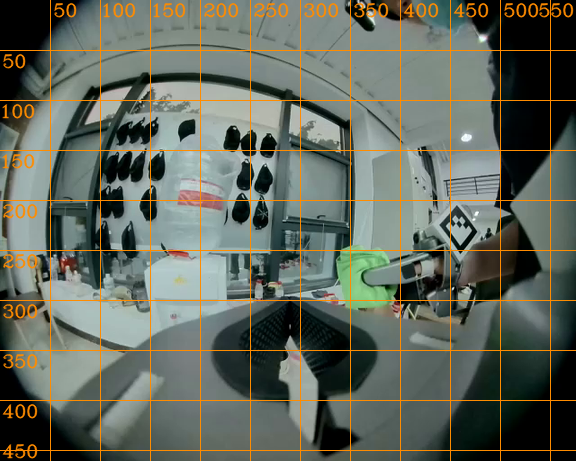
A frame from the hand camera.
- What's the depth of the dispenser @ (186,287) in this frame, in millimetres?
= 375
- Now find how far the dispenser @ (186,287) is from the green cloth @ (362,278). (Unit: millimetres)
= 507
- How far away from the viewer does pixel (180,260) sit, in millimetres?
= 425
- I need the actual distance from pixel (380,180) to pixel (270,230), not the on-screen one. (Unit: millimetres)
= 1209
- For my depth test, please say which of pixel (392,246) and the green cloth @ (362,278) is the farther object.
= pixel (392,246)
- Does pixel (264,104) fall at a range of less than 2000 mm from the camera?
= Yes.
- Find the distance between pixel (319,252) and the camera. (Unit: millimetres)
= 1478
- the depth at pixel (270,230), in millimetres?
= 1170
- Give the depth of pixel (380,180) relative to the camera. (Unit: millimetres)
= 1190
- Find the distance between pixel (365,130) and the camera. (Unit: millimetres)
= 1324
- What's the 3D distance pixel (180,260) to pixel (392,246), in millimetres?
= 1483
